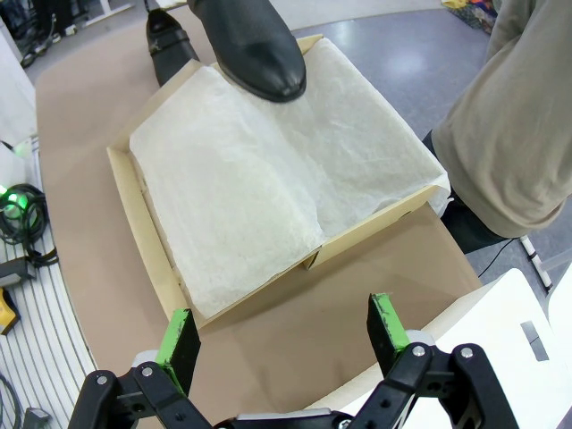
1. Say the depth of point (427,273). I need it in millimeters.
~453 mm
2. depth check: point (17,283) beyond point (534,356)? (Y/N)
Y
3. Which lies at a shorter distance from the camera: point (389,224) or point (473,74)?
Point (389,224)
